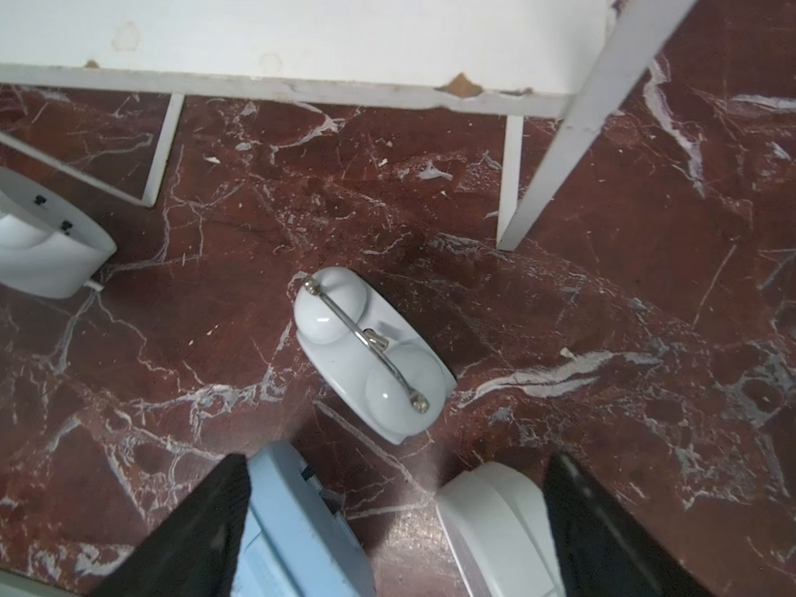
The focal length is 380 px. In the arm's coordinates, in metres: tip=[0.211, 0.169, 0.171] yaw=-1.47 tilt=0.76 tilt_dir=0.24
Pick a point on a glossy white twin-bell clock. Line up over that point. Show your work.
Glossy white twin-bell clock: at (368, 353)
Spot straight below the gripper: (417, 432)
Error right in the image ≈ -0.022 m
Error up in the image ≈ 0.030 m
Image right, in the arm's axes = (cos(yaw), sin(yaw)) = (cos(-1.47), sin(-1.47)) = (0.101, -0.995)
Image up, in the arm's axes = (-sin(yaw), cos(yaw)) = (0.995, 0.101)
Move = error right × image right + error up × image up = -0.022 × (0.101, -0.995) + 0.030 × (0.995, 0.101) = (0.028, 0.025) m
Goal = tip + move = (0.211, 0.169) + (0.028, 0.025) = (0.239, 0.194) m
Distance to move = √(0.028² + 0.025²) = 0.038 m
Lined up before the move (within 0.02 m)? 0.038 ≥ 0.02, so no
